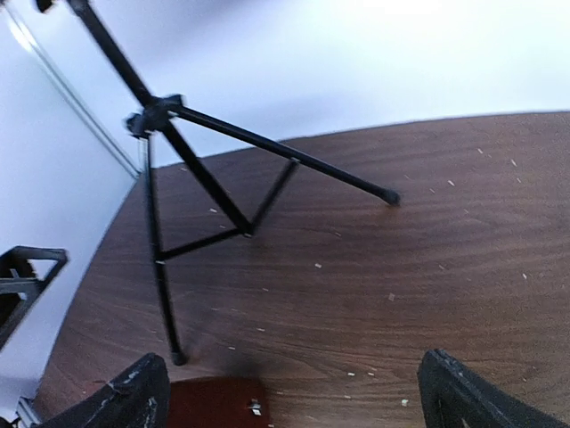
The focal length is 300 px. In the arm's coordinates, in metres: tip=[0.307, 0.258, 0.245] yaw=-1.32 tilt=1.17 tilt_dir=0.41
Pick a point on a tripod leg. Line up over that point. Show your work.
Tripod leg: pixel (179, 358)
Where the gripper would land: (380, 408)
Gap right in the picture ~ -0.254 m
Gap up in the picture ~ 0.075 m
Picture right, in the arm's axes = (cos(yaw), sin(yaw)) = (cos(-1.32), sin(-1.32)) = (0.248, -0.969)
Picture up, in the arm's axes = (-sin(yaw), cos(yaw)) = (0.969, 0.248)
Move = gap right * picture right + gap up * picture up = -0.254 * (0.248, -0.969) + 0.075 * (0.969, 0.248) = (0.010, 0.265) m
Target = tip + move = (0.307, 0.258) + (0.010, 0.265) = (0.317, 0.523) m
Length of the move = sqrt(0.010**2 + 0.265**2) = 0.265 m
Lined up before the move (within 0.02 m)? 0.265 >= 0.02, so no
